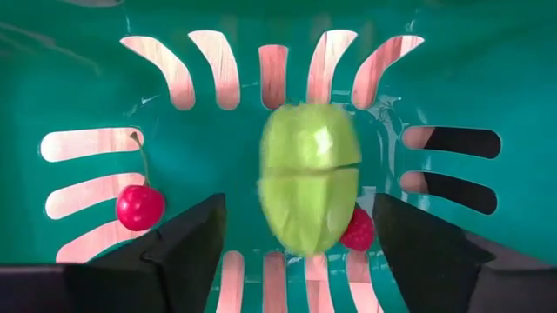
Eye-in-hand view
Which way would you flick the strawberry at (357, 239), left or right from the camera's view, to widen its gap to the red cherry at (140, 201)? right
Which side of the red cherry at (140, 201) would I tap, left or right as seen in the image, to move it farther from the strawberry at (357, 239)? right
